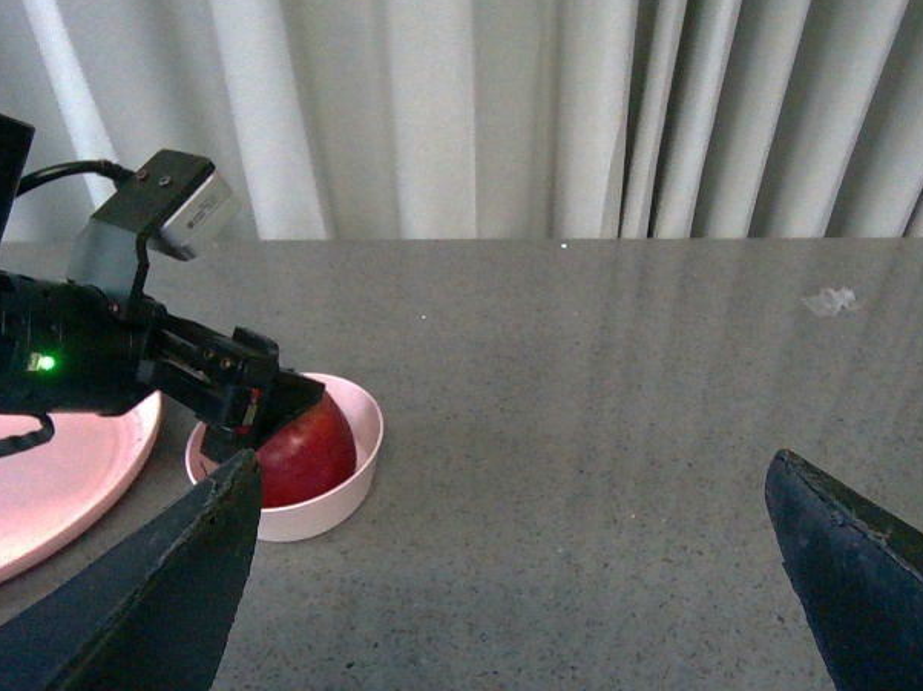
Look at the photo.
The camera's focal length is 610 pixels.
### I need to center on the apple. Shift left or right?
Left

### How would you describe where the bowl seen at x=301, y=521 is, relative to the fingers, on all three gripper axes? A rough figure will do.
Left: 10 centimetres / down: 21 centimetres / forward: 18 centimetres

### Relative to the TCP, is the plate seen at x=39, y=498 off to the right?
No

